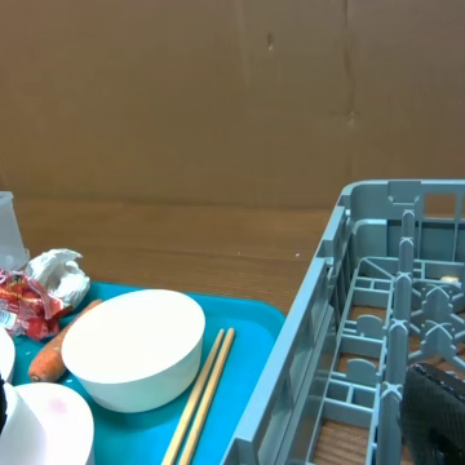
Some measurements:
closer to viewer the small orange carrot at (45, 372) vs the red shiny snack wrapper at (22, 310) = The small orange carrot
the white bowl at (132, 346) measured width = 11 centimeters
distance from the white bowl at (132, 346) to the red shiny snack wrapper at (22, 310) = 18 centimeters
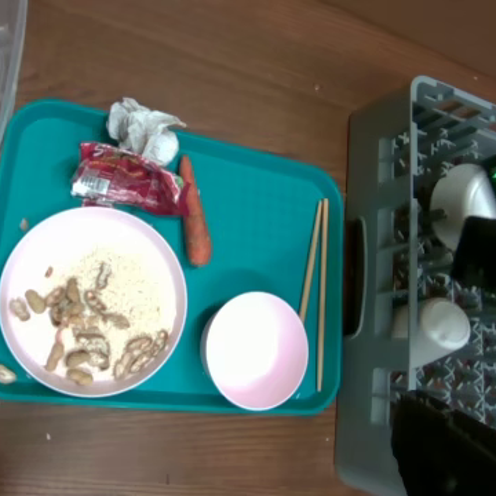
closer to viewer the white plate at (53, 245) vs the teal tray at (261, 188) = The white plate
the white plate at (53, 245) measured width = 19 centimeters
distance from the teal tray at (261, 188) to the white plate at (53, 245) = 26 centimeters
